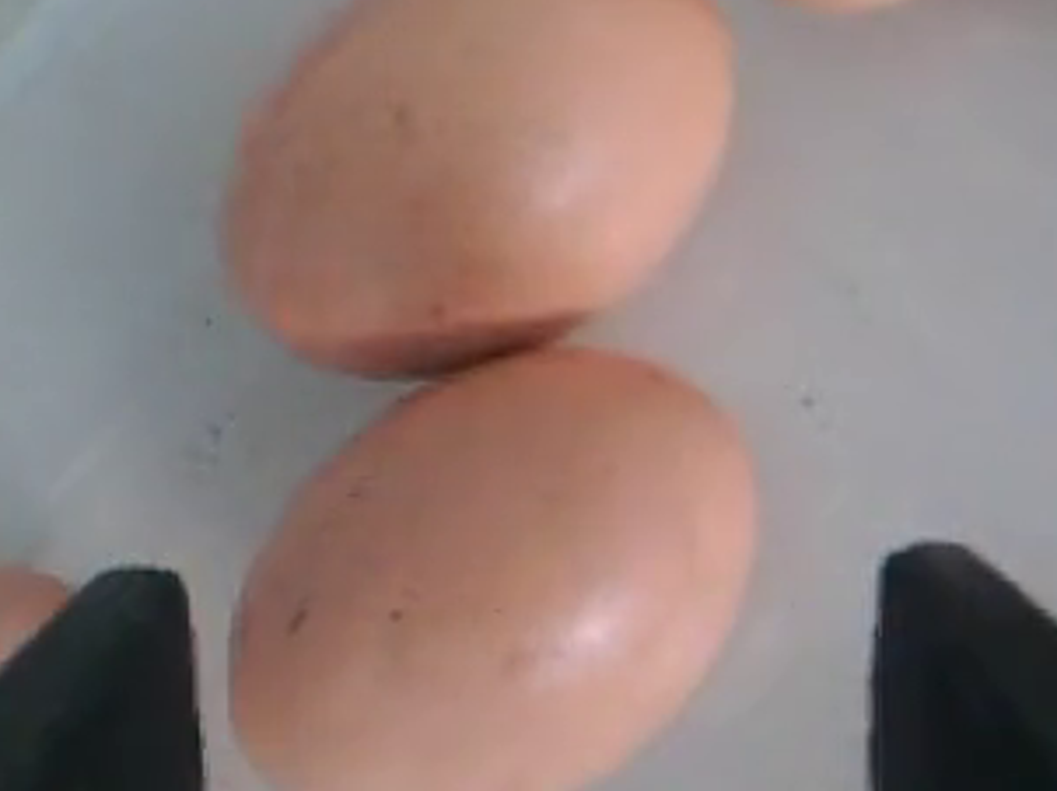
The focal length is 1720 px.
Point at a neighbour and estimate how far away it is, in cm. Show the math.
Position in the image: (484, 152)
Edges: (225, 222), (733, 77)
Span in pixels = √((733 - 225)² + (222 - 77)²) = 528 px
True span ≈ 5.5 cm
Depth = focal length × true span / span in pixels = 1720 × 5.5 / 528 = 17.9 cm
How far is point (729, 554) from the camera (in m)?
0.156
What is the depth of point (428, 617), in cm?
14.7
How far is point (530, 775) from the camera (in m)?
0.149
